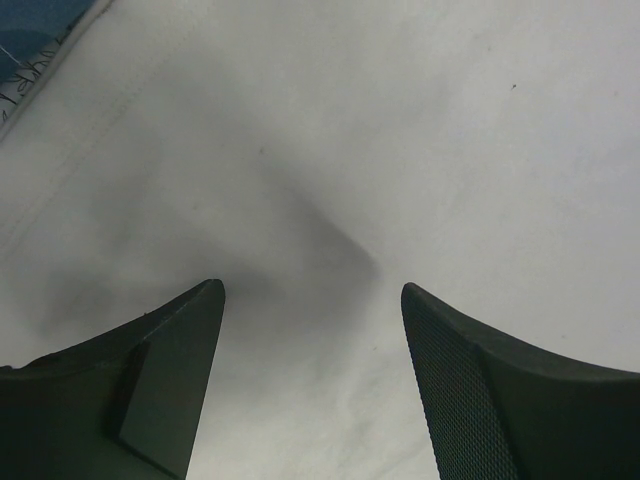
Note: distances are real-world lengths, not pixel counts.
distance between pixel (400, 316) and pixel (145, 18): 15.0 cm.
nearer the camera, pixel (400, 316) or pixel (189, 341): Pixel (189, 341).
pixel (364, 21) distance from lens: 13.9 cm.
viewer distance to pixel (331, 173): 15.1 cm.
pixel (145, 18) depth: 12.3 cm.
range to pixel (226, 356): 16.1 cm.
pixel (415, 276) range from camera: 17.3 cm.
